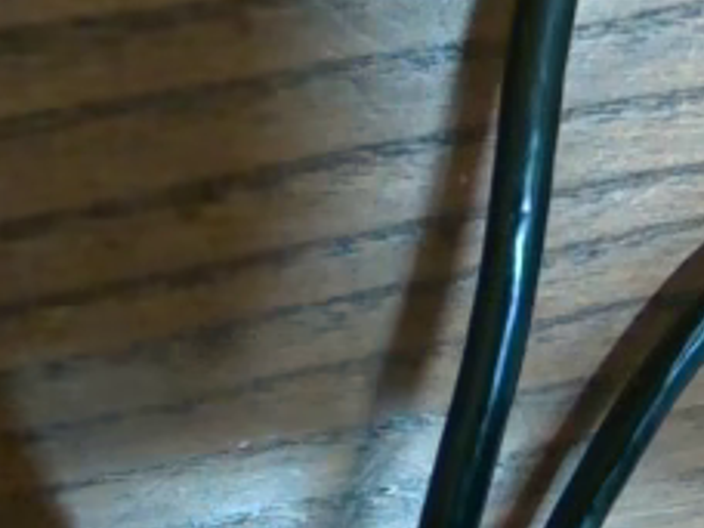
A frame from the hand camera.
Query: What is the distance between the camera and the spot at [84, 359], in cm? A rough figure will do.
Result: 9 centimetres, roughly.
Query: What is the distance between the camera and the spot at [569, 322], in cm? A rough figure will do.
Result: 10 centimetres, roughly.
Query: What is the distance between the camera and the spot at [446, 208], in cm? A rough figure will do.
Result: 9 centimetres, roughly.
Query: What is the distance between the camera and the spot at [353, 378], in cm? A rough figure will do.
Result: 10 centimetres, roughly.
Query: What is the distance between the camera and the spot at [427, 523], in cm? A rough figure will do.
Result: 10 centimetres, roughly.
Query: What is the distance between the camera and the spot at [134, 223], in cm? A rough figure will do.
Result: 9 centimetres, roughly.
